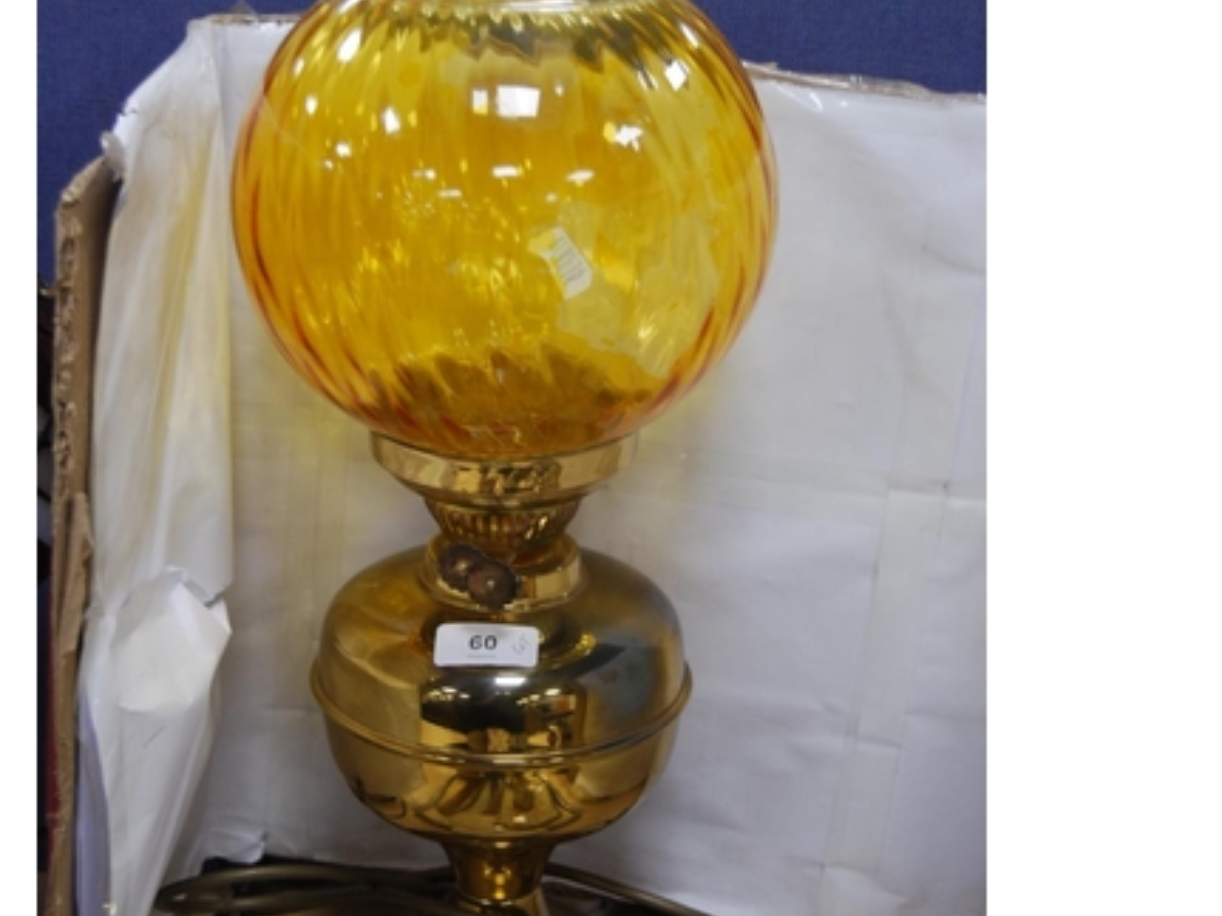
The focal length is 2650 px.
**Guess how far point (897, 32) is from the lens. (in mm) Just the number.**
1301

**What's the range from the camera to the white paper label at (486, 645) in mm? Just the number.**
1137

**What is the distance between the camera and the brass lamp base at (500, 767) in mm? Just the number.**
1140

**How far does the camera sit from point (412, 233) in mm? Just the number.**
1032

